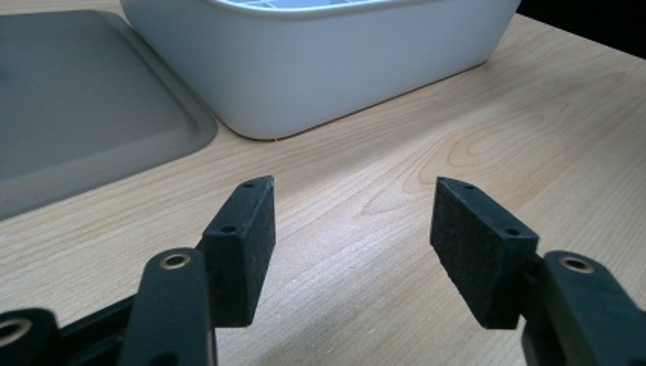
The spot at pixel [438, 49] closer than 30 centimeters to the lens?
Yep.
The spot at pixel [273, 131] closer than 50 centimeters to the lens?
Yep.
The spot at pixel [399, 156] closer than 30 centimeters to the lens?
Yep.
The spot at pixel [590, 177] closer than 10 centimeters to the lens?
Nope.
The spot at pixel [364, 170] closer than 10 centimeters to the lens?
Nope.
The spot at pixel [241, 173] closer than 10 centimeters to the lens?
Nope.
